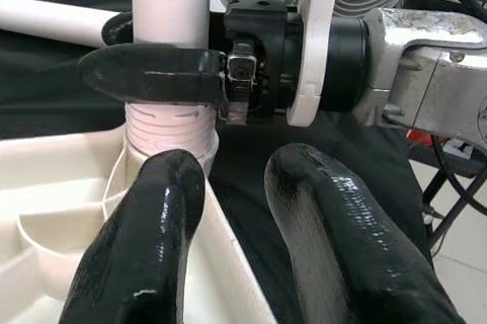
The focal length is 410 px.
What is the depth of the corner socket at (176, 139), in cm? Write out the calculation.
True size ≈ 4.9 cm
Opposite edges: (124, 137), (217, 141)
Size in the image = √((217 - 124)² + (141 - 137)²) = 93 px
Distance from the camera = focal length × true size / size in the image = 410 × 4.9 / 93 = 21.6 cm
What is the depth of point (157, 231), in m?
0.065
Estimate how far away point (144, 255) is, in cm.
6.1
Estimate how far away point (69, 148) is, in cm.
22.2
